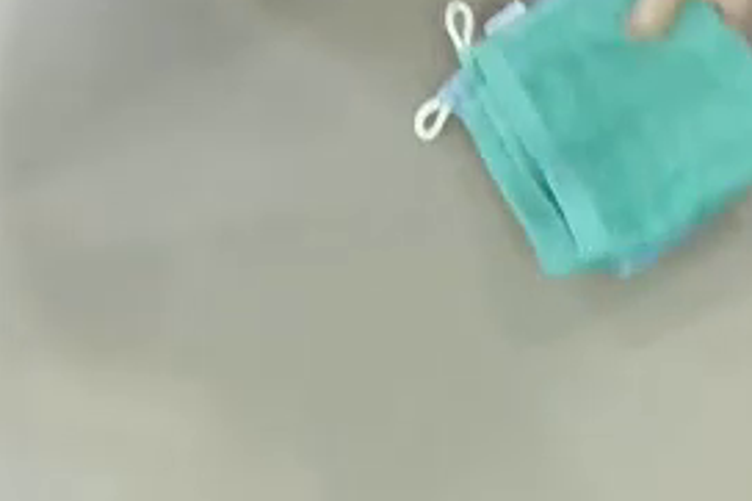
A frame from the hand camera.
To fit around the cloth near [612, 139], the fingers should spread 18.0 cm.
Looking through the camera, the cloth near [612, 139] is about 62.0 cm away.
